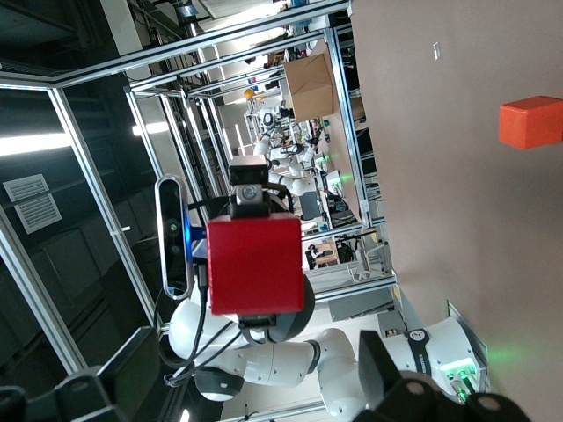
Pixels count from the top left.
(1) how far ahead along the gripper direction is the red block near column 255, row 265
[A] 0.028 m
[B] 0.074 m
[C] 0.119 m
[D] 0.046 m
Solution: B
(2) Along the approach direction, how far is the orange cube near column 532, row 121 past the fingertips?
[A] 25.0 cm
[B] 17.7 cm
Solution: A
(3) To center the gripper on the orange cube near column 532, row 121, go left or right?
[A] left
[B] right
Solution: B
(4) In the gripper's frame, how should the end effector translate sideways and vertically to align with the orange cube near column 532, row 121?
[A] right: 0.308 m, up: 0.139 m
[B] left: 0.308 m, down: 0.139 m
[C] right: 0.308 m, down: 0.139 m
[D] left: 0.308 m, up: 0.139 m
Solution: A
